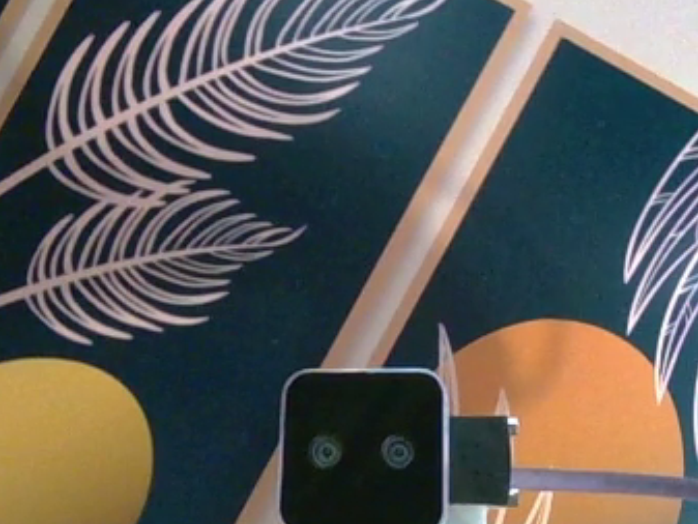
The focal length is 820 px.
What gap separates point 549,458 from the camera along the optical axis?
63.1cm

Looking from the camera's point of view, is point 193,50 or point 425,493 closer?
point 425,493

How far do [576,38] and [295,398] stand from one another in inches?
21.12

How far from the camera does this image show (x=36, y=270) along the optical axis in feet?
2.112

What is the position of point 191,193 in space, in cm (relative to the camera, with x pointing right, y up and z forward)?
(-12.2, 5.2, 65.0)

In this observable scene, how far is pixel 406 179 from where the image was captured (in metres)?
0.650

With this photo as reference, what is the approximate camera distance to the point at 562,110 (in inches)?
25.80

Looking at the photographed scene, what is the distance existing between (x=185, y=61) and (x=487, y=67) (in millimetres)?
237

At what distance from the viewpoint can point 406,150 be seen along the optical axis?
0.652 metres

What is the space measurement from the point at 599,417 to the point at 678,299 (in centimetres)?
11.2

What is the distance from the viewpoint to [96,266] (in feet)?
2.114

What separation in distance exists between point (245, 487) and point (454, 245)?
0.250 meters

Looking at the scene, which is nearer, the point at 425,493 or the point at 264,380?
the point at 425,493

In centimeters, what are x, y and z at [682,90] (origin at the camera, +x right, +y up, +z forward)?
(26.5, 13.6, 65.7)

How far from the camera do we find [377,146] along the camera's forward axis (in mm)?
653

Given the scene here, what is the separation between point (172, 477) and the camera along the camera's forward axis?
2.064 feet

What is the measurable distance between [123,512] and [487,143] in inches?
15.97

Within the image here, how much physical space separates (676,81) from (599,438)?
28.9 centimetres

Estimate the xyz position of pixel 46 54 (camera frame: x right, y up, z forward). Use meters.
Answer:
(-0.235, 0.160, 0.659)

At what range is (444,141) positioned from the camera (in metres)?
0.653

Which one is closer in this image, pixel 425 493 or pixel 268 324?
pixel 425 493
